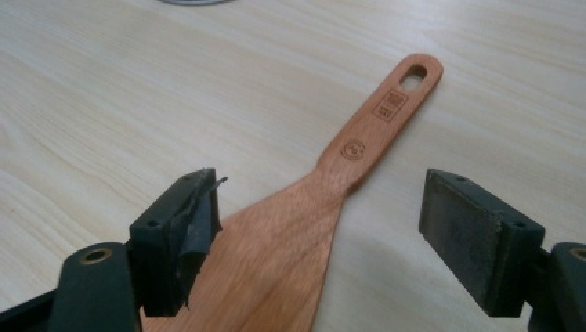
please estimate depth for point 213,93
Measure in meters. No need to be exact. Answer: 0.19 m
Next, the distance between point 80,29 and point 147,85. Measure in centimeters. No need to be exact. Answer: 9 cm
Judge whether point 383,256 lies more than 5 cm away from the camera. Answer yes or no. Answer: Yes
